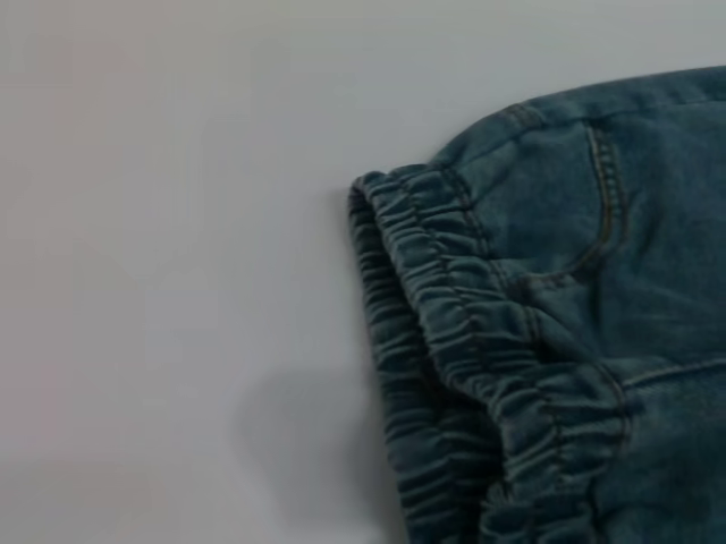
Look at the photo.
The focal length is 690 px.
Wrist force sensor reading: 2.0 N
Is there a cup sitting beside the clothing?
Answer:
No, there's no cup.
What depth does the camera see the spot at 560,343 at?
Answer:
25.8cm
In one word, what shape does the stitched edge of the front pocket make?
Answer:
Curved
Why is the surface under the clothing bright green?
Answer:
It isn't green; it's pale grey-white.
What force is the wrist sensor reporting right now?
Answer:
The wrist sensor is reporting a force of 2.0 N.
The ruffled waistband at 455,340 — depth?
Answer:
25.4cm
